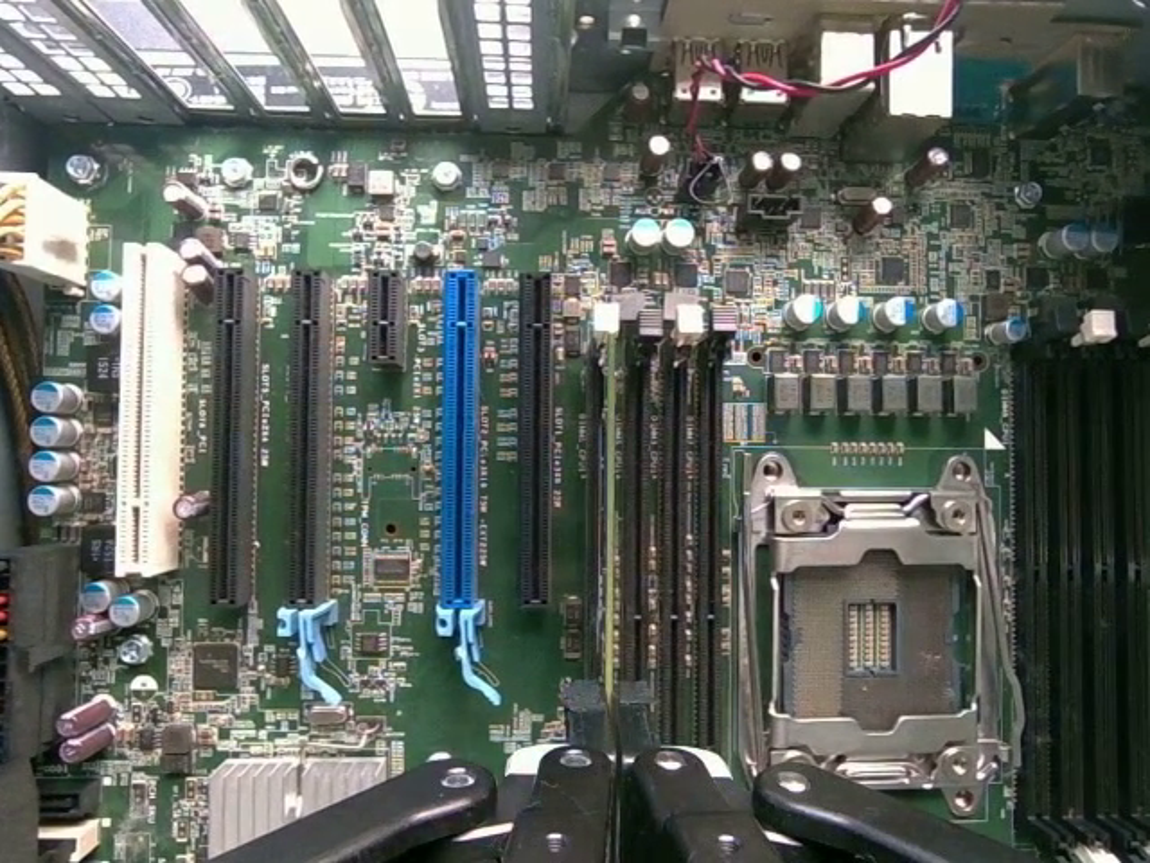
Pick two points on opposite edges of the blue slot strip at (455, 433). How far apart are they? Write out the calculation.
Actual size ≈ 11.0 cm
Opposite edges: (447, 274), (469, 685)
Size in the image = √((469 - 447)² + (685 - 274)²) = 412 px
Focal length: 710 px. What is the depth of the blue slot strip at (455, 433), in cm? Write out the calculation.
Depth = focal length · actual size / size in the image = 710 · 11.0 / 412 = 19.0 cm
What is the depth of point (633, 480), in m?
0.20
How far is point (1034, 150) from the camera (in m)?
0.21
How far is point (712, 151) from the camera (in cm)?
20.3
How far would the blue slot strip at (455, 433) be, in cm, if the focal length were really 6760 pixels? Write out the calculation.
Depth = focal length · actual size / size in the image = 6760 · 11.0 / 412 = 180.5 cm
